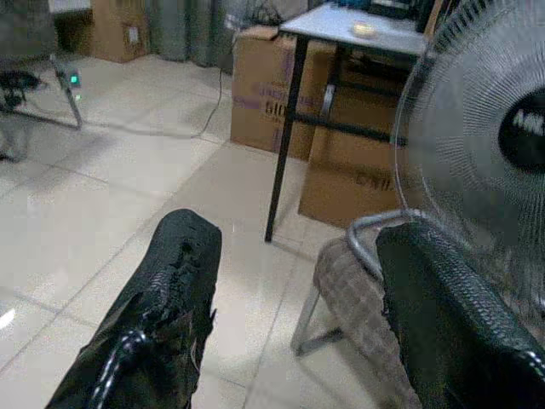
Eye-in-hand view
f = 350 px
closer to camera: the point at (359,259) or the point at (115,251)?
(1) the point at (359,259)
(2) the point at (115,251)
(1)
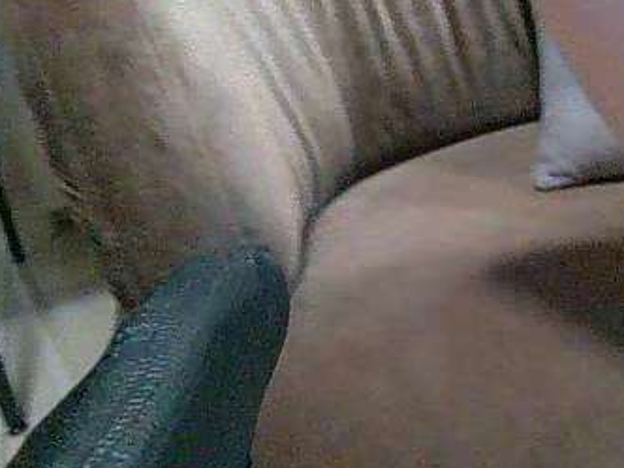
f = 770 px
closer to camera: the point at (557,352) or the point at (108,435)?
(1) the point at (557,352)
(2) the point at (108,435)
(2)
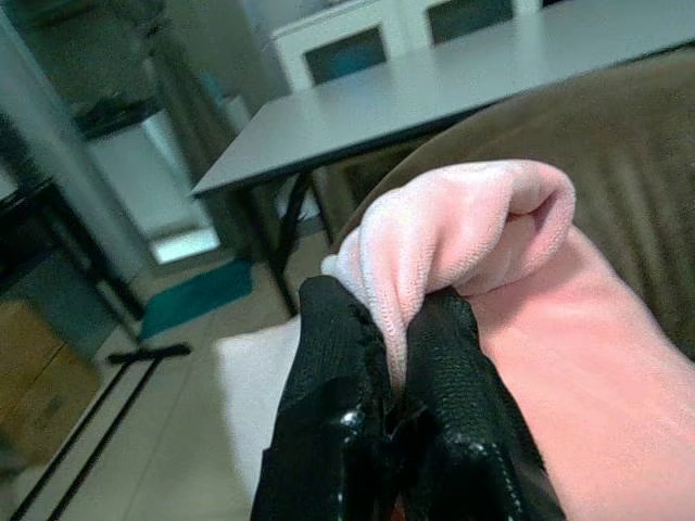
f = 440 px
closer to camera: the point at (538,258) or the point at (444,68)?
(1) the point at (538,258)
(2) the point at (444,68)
(1)
